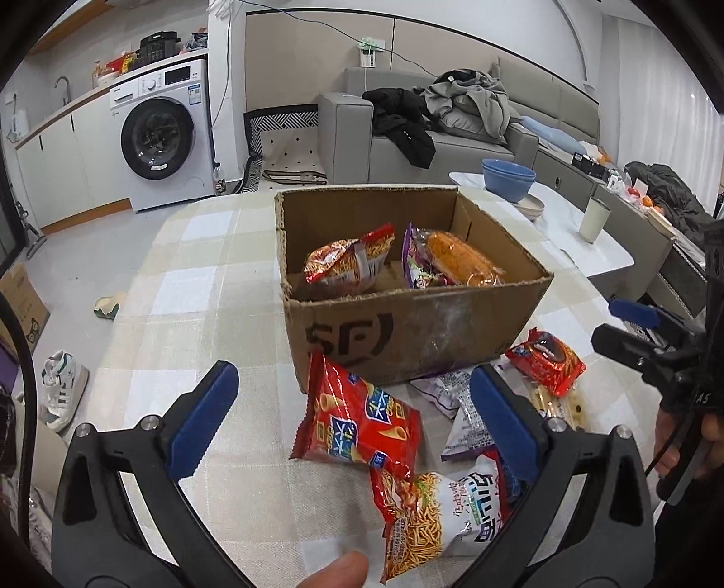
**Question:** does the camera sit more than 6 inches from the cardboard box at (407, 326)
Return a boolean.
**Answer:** True

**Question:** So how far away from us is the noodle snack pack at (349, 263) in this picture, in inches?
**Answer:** Roughly 10.7 inches

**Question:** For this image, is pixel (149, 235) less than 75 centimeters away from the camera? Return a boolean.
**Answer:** False

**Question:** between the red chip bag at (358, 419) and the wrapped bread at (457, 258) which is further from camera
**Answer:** The wrapped bread

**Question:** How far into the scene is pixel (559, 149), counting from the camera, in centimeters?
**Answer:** Roughly 190.5 centimeters

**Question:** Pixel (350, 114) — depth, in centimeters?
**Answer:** Roughly 137.6 centimeters

